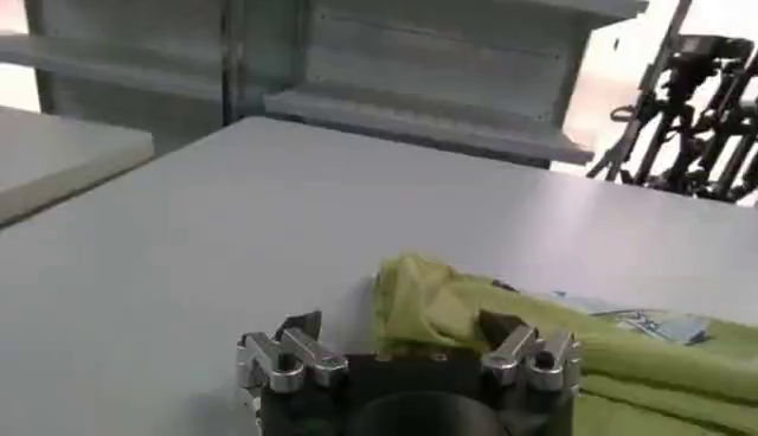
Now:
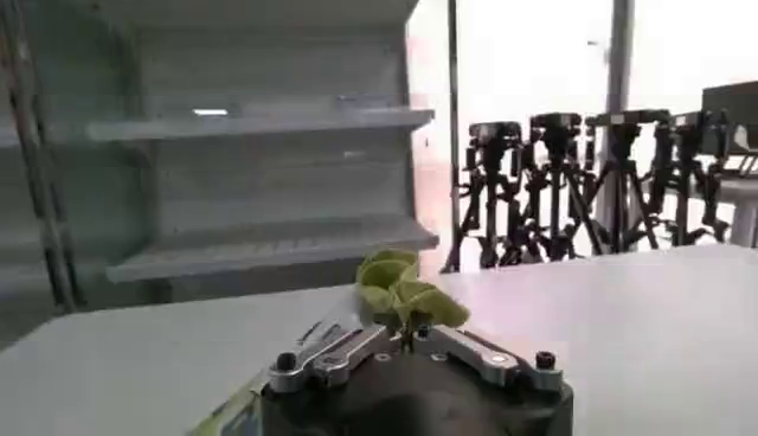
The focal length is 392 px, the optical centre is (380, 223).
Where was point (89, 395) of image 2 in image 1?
[305, 183]
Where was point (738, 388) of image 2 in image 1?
out of view
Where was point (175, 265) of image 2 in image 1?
[322, 110]
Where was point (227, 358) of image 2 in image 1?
[422, 192]
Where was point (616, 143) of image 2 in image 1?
out of view
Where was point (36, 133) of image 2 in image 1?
out of view
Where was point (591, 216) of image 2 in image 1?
out of view
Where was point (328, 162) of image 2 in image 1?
[486, 44]
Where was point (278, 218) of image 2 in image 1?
[417, 92]
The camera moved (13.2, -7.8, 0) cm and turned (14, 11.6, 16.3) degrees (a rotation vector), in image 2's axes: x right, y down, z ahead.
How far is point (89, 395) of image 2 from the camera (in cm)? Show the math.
In image 1: (305, 183)
Lens distortion: small
With the camera's turn undone = (305, 183) rotated by (-14, -11.6, -16.3) degrees = (223, 315)
Shift in x = 223 − 89 = 134 px
Pixels from centre = 223 − 380 = -157 px
Depth = (focal length × move right − pixels from centre × move ahead) ÷ shift = (392 × 13.2 − (-157) × 0) ÷ 134 = (5174.4 − 0) ÷ 134 = 5174.4 ÷ 134 = 38.6 cm
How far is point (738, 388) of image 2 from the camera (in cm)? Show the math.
In image 1: out of view, so can't triangulate
Depth by eye ≈ 34.1 cm
